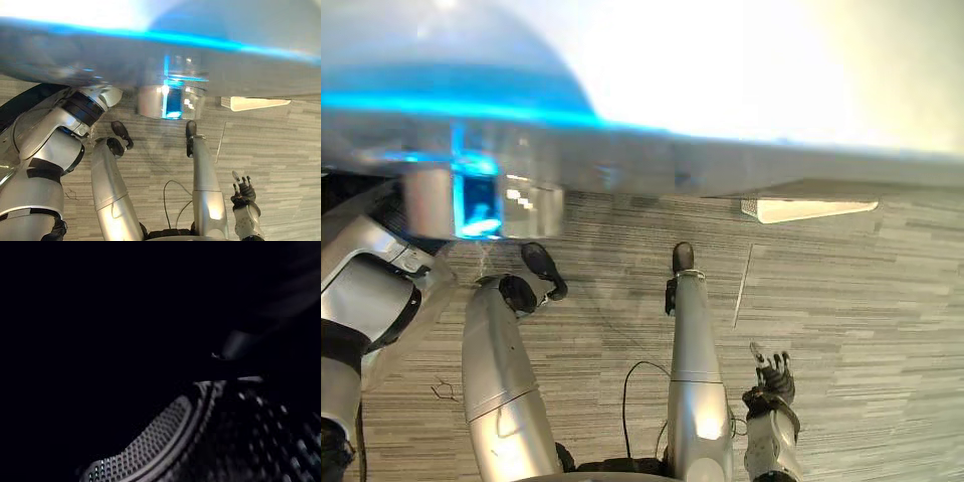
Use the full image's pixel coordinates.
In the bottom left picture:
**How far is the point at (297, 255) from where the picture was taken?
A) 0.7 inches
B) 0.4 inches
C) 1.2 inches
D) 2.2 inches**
D) 2.2 inches

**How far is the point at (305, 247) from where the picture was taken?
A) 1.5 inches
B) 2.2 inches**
B) 2.2 inches

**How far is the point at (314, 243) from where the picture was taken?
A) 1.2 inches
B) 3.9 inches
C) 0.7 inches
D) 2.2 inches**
D) 2.2 inches

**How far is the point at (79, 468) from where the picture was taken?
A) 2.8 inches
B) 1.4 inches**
A) 2.8 inches

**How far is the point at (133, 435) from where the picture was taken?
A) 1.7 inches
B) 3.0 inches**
B) 3.0 inches

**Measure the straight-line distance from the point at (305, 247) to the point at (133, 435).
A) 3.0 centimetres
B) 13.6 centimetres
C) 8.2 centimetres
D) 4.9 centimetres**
C) 8.2 centimetres

